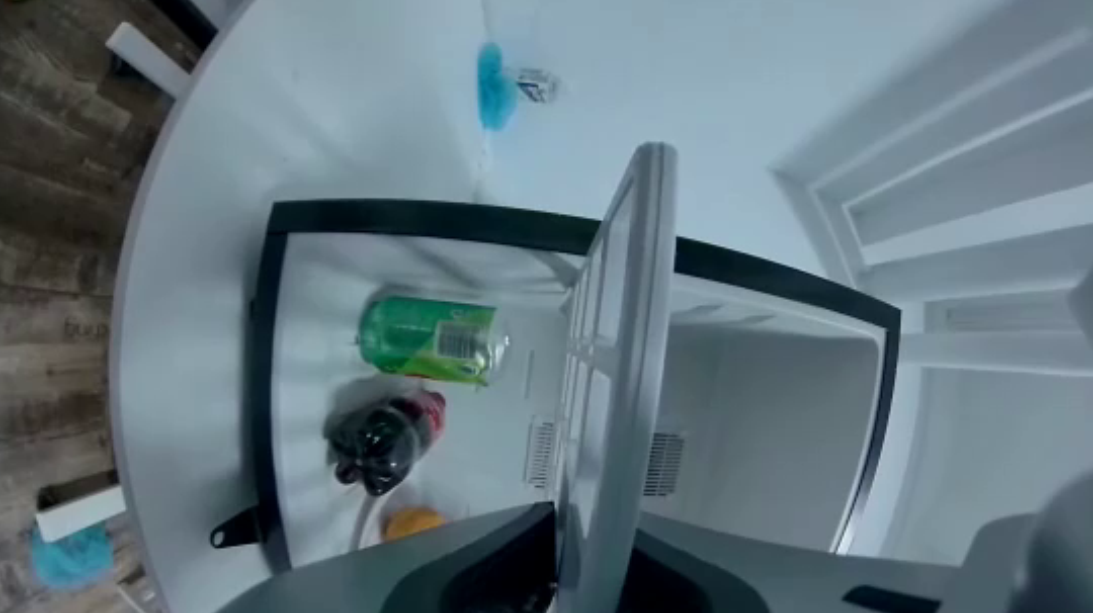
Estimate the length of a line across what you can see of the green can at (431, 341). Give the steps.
True span ≈ 5.9 cm
Edges: (425, 378), (438, 300)
Span in pixels = √((438 − 425)² + (378 − 300)²) = 79 px
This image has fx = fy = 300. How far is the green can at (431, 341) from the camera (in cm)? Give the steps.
Depth = focal length × true span ÷ span in pixels = 300 × 5.9 ÷ 79 = 22.4 cm
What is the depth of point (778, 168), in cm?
73.1
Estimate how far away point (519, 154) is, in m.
0.638
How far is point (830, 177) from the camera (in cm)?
68.5
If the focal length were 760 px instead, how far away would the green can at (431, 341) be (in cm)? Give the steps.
Depth = focal length × true span ÷ span in pixels = 760 × 5.9 ÷ 79 = 56.8 cm
